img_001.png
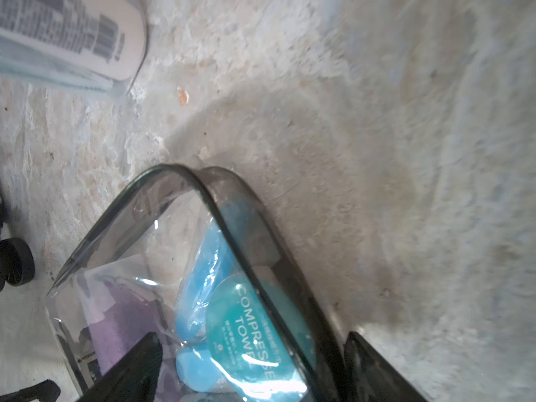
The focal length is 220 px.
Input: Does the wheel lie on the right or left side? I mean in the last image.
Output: left
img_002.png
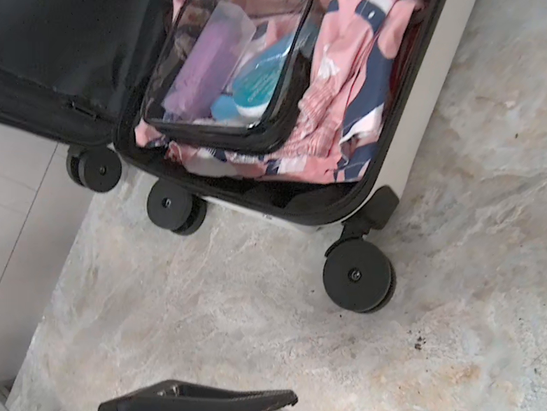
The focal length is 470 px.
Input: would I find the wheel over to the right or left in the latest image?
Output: right
